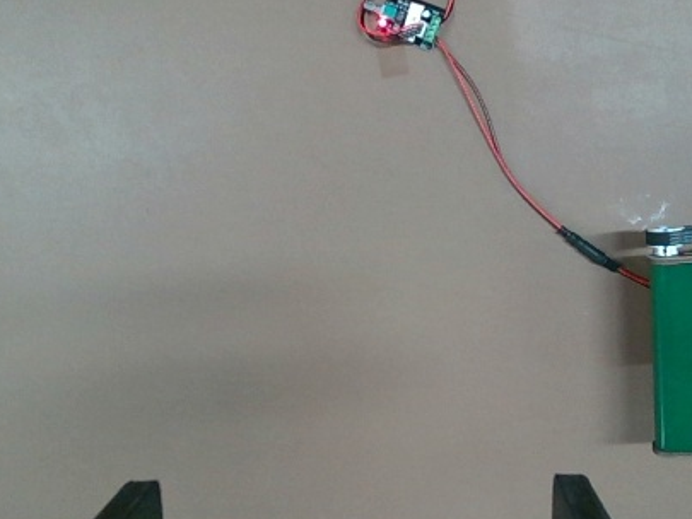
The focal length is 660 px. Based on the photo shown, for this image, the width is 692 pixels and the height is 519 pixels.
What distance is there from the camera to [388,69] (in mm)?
551

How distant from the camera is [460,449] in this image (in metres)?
0.593

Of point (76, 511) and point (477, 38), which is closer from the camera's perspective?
point (477, 38)

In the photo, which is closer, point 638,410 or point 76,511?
point 638,410

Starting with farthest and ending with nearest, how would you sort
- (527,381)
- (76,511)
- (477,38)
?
(76,511)
(527,381)
(477,38)

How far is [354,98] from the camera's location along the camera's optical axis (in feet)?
1.834

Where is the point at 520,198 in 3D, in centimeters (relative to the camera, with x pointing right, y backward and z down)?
(14.8, -55.1, -5.2)

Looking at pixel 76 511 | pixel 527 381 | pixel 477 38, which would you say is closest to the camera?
pixel 477 38

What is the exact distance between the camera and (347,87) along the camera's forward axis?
1.832 ft

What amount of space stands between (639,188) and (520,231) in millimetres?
106

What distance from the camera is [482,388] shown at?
0.582 m

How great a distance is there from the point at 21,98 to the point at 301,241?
278 millimetres

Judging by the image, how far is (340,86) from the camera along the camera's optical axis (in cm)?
55.9

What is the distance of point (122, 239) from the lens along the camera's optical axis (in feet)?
1.997

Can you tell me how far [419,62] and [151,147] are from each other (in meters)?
0.244

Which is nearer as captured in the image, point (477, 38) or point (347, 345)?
point (477, 38)

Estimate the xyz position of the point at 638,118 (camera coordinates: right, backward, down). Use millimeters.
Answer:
(243, -527, -117)

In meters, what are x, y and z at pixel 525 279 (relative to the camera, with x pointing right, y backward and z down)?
(0.155, -0.561, 0.017)

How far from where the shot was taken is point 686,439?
1.617 feet

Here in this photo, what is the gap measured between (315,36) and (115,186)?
0.724ft

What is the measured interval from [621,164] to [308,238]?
0.273m

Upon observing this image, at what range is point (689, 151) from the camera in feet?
1.720

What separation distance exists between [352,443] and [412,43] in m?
0.356
